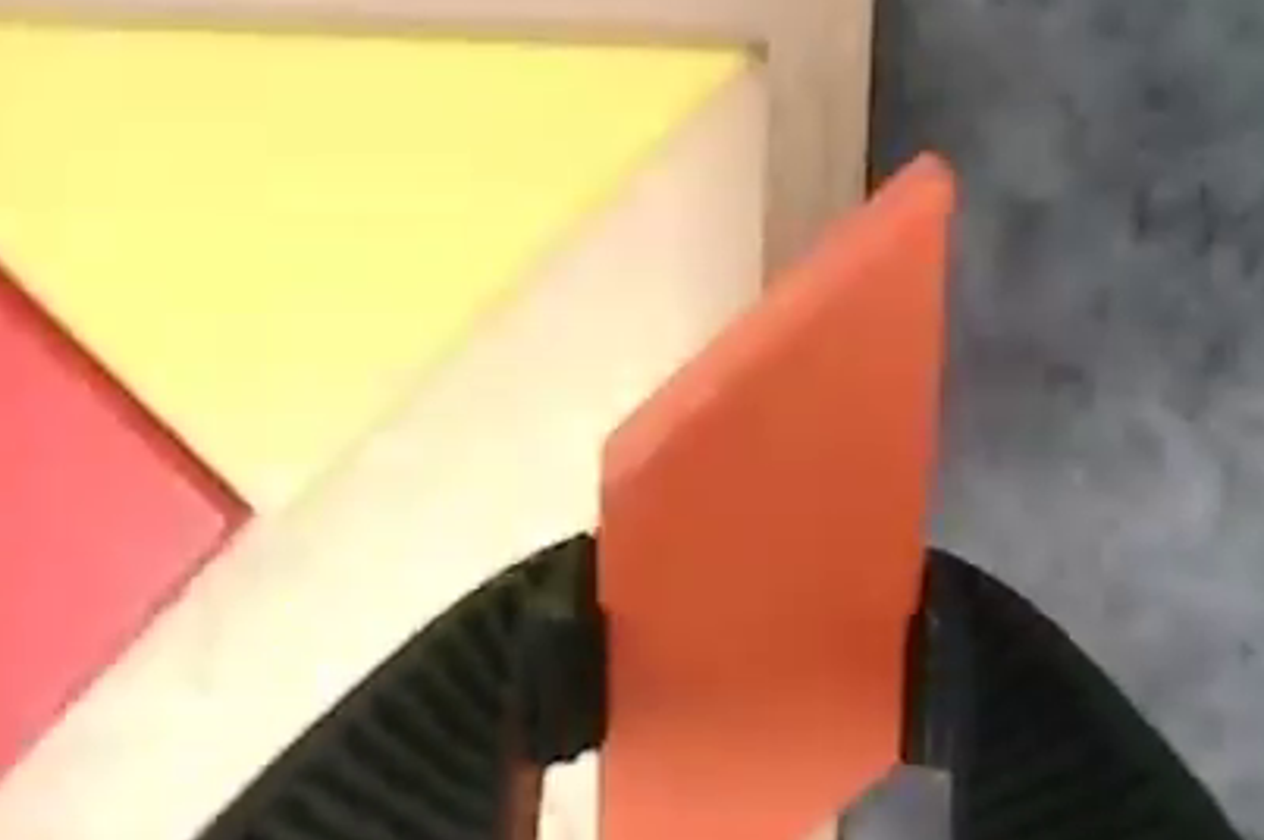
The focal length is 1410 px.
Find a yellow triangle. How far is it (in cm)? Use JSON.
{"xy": [268, 192], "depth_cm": 14.1}
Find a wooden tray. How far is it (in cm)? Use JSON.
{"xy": [820, 23], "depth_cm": 13.3}
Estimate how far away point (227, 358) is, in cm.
14.5
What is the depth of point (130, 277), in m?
0.144
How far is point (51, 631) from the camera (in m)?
0.153
